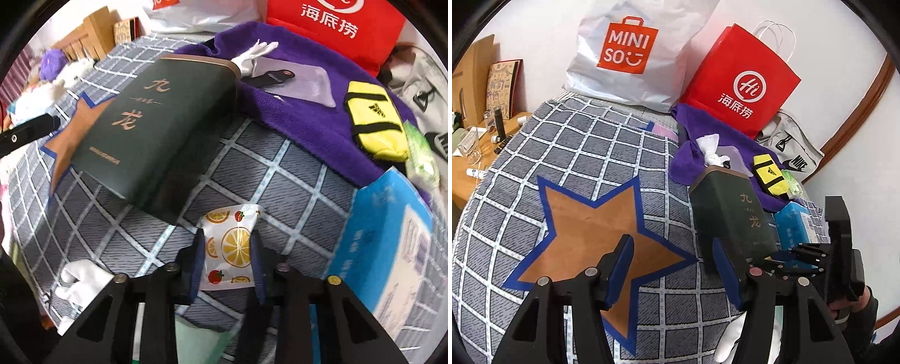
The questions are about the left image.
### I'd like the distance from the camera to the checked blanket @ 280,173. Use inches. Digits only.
5.5

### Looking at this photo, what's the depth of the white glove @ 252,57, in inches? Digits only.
6.3

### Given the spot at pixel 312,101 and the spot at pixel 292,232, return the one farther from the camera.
spot at pixel 312,101

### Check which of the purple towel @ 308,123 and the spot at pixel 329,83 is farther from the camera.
spot at pixel 329,83

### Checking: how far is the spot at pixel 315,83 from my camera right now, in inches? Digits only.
6.5

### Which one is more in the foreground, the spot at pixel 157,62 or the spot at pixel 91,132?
spot at pixel 91,132

